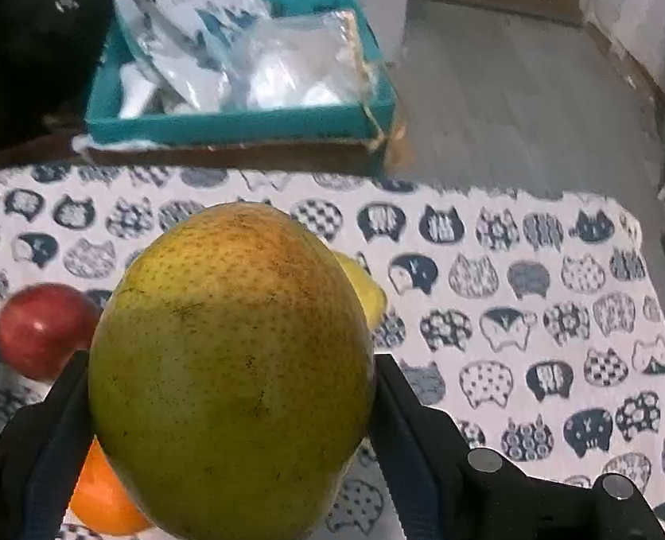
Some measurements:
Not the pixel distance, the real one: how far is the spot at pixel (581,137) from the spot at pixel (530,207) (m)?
About 0.893 m.

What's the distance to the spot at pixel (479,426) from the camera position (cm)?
About 32.3 cm.

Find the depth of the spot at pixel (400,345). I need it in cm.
About 35.5 cm.

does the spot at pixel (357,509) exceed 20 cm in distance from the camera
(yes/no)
Yes.

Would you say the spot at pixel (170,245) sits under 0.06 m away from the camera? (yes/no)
No.

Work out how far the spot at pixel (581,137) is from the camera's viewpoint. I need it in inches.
About 43.9 in.

